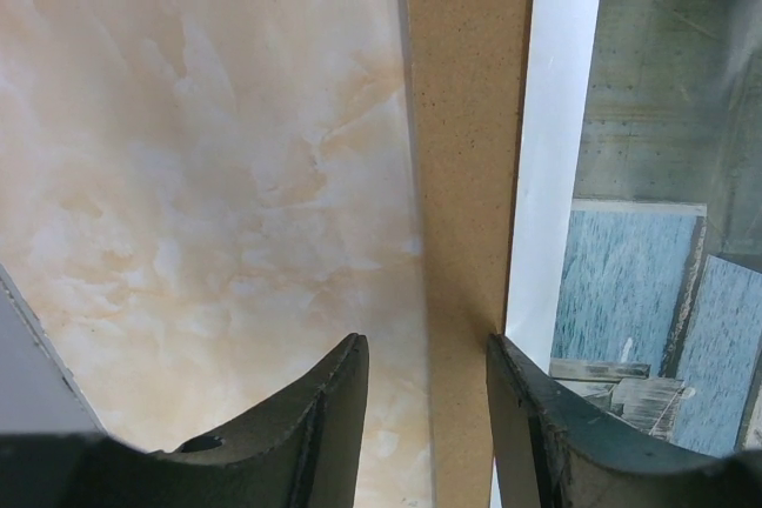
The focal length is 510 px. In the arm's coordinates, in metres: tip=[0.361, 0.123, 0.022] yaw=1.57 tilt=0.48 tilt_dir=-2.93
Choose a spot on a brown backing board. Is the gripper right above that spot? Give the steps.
Brown backing board: at (468, 34)
Where the gripper would land: (429, 339)
Gap right in the picture ≈ 0.009 m
Gap up in the picture ≈ 0.083 m
Picture right, in the arm's axes = (cos(yaw), sin(yaw)) = (cos(1.57), sin(1.57)) = (0.001, 1.000)
Picture up, in the arm's axes = (-sin(yaw), cos(yaw)) = (-1.000, 0.001)
Move = gap right * picture right + gap up * picture up = 0.009 * (0.001, 1.000) + 0.083 * (-1.000, 0.001) = (-0.083, 0.009) m
Goal = tip + move = (0.361, 0.123) + (-0.083, 0.009) = (0.278, 0.132) m
Length of the move = sqrt((-0.083)^2 + 0.009^2) = 0.083 m
Lined up (within 0.02 m)? 0.083 >= 0.02, so no
